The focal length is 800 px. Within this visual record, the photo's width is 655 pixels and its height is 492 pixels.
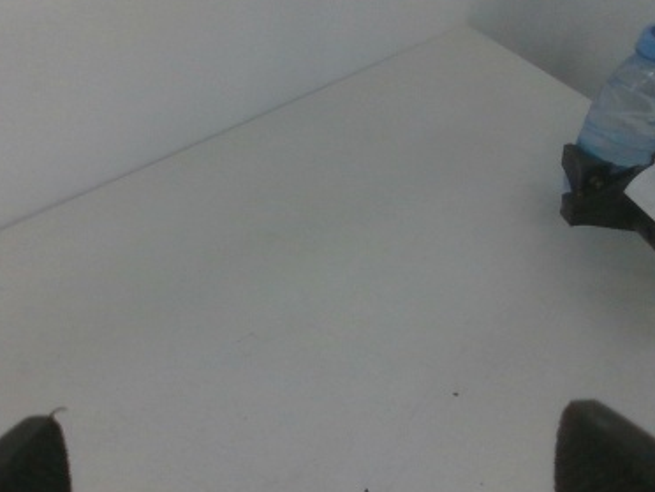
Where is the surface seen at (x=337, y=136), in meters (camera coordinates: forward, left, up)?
(0.794, -0.009, 0.108)

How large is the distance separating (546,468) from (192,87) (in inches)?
17.16

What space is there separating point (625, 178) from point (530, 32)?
440 mm

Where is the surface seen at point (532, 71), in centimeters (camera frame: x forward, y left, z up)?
(87.9, -22.0, 18.8)

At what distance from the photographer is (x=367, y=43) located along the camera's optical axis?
0.848 meters

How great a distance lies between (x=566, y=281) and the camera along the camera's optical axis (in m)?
0.663

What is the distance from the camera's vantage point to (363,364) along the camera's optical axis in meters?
0.599

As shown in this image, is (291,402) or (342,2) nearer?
(291,402)

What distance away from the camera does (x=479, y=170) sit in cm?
76.0

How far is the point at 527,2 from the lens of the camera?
1.004m

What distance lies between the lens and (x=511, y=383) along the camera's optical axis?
0.592 metres

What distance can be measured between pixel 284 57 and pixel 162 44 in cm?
14.5

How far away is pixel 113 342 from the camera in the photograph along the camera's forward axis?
1.978 feet

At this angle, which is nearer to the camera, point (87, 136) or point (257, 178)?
point (87, 136)

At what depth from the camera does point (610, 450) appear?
101 millimetres

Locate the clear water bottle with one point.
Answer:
(631, 104)

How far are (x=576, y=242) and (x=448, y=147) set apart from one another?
0.158 metres

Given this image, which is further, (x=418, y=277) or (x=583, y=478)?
(x=418, y=277)
